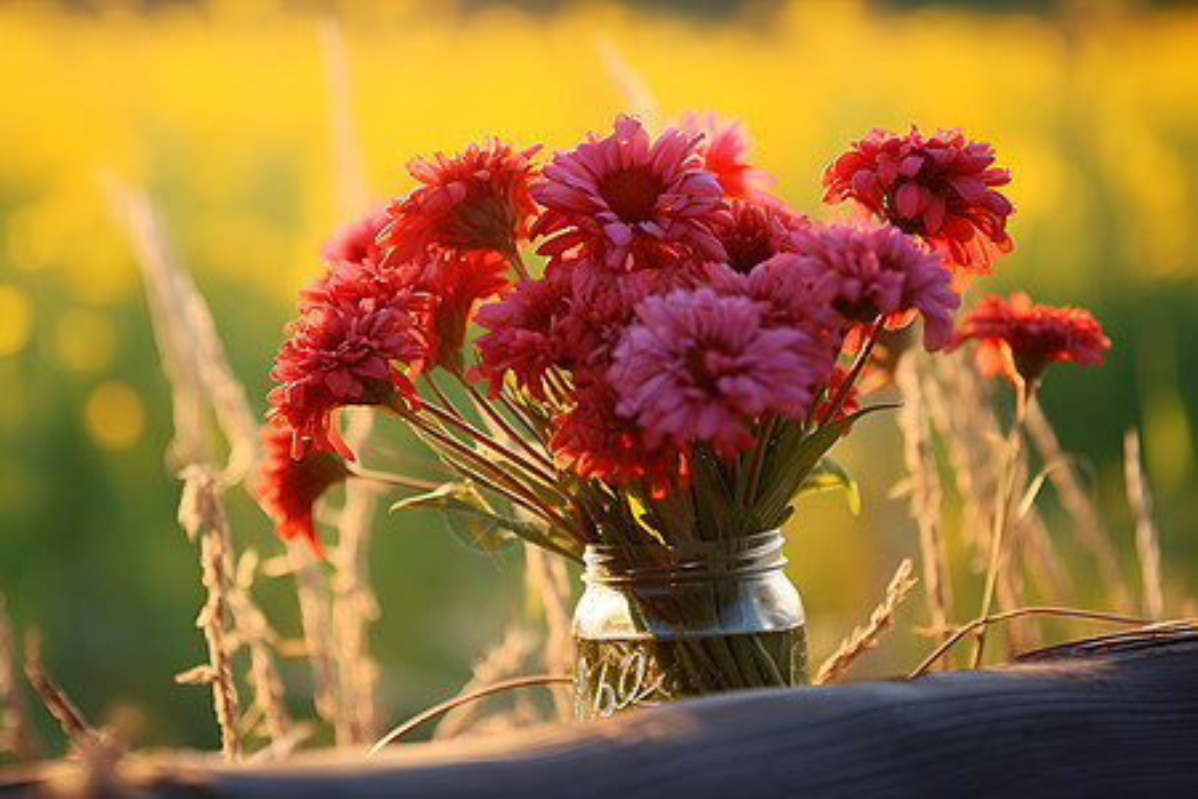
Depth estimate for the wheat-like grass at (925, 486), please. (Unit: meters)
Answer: about 0.823 meters
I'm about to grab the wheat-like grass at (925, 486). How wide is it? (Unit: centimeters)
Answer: about 1.4 centimeters
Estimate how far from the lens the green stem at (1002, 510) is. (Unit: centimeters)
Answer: about 72.2 centimeters
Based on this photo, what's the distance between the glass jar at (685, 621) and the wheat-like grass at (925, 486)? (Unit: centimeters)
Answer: about 22.6 centimeters
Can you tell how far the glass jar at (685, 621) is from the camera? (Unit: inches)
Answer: about 24.8 inches
